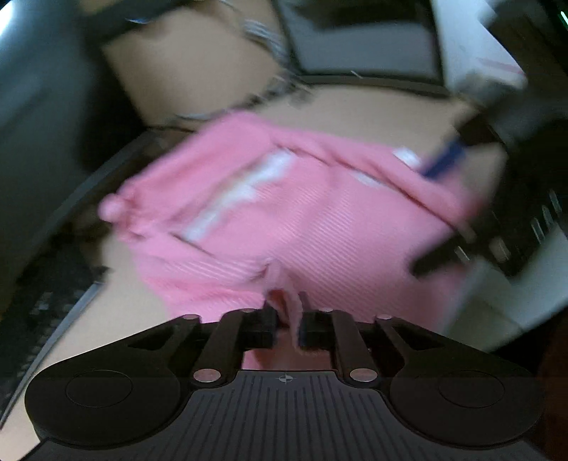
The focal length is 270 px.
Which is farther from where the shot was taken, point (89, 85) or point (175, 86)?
point (175, 86)

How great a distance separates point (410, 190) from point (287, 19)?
0.505 m

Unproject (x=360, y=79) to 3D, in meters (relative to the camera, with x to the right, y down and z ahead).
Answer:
(0.144, -0.298, 0.442)

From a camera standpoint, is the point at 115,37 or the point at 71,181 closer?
the point at 71,181

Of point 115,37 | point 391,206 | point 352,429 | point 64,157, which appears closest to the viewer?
point 352,429

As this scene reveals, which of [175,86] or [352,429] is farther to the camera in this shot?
[175,86]

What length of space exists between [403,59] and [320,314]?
0.427m

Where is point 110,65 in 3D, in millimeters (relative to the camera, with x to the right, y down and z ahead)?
(-235, -224, 242)

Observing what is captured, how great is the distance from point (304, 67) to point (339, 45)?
131mm

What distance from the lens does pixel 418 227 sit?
17.8cm

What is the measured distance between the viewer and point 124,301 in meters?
0.228

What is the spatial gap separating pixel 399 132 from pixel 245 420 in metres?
0.311

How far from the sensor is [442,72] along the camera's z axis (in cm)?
29.1

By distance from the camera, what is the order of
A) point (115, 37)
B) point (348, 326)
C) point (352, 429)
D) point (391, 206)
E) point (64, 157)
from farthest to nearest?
point (115, 37) > point (64, 157) > point (391, 206) > point (348, 326) > point (352, 429)

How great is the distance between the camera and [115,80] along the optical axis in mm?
255

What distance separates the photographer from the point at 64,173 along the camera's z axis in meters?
0.256

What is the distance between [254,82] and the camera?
1.819 feet

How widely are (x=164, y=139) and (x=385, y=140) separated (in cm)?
38.2

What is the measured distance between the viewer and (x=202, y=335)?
87 mm

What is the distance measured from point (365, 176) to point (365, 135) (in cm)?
9.5

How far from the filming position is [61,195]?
0.262 m

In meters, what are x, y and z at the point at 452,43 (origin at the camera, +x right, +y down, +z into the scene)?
(0.262, -0.300, 0.274)

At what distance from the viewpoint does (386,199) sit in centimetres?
20.4
